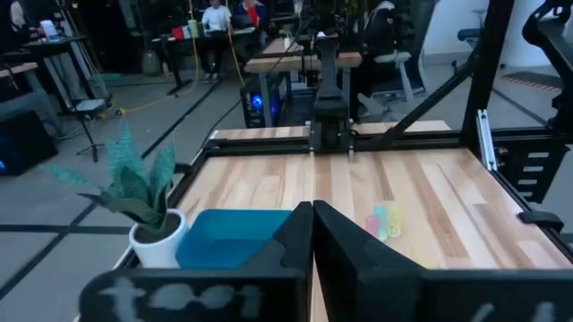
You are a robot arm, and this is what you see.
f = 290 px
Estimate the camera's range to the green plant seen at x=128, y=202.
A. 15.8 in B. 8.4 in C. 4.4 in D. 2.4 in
A
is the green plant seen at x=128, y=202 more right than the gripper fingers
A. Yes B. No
B
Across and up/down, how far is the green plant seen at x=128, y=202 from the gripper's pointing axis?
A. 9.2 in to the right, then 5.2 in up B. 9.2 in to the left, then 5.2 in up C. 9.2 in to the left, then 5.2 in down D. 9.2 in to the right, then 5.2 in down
C
